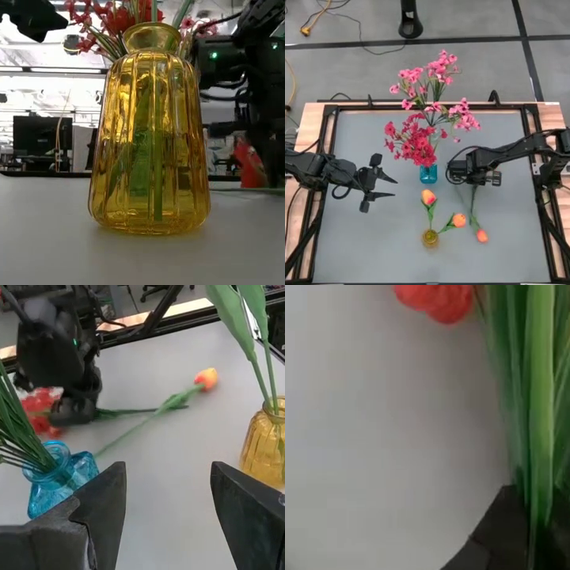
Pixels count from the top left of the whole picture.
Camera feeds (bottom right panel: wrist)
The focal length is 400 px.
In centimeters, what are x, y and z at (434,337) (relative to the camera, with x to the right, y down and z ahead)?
(0.2, -2.3, 10.2)

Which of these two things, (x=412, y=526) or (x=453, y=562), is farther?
(x=412, y=526)

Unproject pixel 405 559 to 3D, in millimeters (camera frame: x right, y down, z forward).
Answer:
(-6, 40, 124)

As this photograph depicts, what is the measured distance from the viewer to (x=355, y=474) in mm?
117

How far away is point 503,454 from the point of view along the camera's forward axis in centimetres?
11.0

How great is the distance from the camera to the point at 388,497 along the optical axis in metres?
0.118

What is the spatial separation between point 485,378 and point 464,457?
0.075 feet

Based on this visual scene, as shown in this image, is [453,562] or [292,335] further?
[292,335]

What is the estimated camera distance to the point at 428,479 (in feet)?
0.375

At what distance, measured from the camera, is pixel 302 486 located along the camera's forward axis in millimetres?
120

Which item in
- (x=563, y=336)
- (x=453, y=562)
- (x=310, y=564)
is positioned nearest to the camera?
(x=453, y=562)

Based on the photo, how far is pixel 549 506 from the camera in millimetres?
85

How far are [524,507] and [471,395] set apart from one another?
0.111 ft

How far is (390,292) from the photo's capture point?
10.1 cm

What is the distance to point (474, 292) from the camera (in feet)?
0.332

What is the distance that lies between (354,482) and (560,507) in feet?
0.196

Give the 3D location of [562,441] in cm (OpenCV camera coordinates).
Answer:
(3.7, 0.4, 10.7)

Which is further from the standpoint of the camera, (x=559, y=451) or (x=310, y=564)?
(x=310, y=564)

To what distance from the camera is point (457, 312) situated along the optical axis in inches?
4.01

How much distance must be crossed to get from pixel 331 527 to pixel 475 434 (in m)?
0.052

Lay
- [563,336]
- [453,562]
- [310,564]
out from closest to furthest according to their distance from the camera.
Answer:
[453,562] → [563,336] → [310,564]

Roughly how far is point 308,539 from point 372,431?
41 millimetres
